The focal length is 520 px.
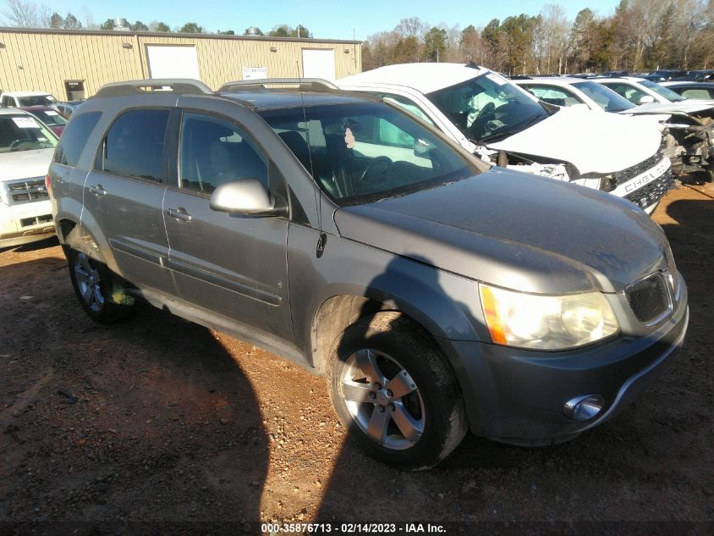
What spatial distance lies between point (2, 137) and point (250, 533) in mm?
7159

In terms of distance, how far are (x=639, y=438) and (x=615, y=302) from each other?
3.51ft

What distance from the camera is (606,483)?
8.38ft

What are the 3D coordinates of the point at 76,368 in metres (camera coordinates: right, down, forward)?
(-2.07, 0.74, 3.87)

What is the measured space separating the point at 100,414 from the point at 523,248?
274cm

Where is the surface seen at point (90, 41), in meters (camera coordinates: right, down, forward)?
(-16.71, -14.15, 32.89)

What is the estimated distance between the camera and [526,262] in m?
2.20

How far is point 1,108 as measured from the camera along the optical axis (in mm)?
7626

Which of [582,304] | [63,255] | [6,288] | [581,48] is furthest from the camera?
[581,48]

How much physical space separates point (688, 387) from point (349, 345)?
2.16 m

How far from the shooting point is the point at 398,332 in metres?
2.46

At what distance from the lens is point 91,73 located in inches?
1313

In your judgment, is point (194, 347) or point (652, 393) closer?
point (652, 393)

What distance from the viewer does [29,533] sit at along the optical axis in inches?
95.3

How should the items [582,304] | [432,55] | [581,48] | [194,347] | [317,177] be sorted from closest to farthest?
1. [582,304]
2. [317,177]
3. [194,347]
4. [581,48]
5. [432,55]

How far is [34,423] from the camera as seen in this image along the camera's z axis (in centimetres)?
324

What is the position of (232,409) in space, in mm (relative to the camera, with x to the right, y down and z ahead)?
(-787, 892, 3313)

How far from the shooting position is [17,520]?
2.49 m

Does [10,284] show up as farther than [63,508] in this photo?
Yes

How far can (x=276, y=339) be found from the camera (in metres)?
3.09

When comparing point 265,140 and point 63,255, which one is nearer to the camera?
point 265,140

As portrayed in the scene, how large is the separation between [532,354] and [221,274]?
188cm

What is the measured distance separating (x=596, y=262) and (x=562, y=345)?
0.42 m
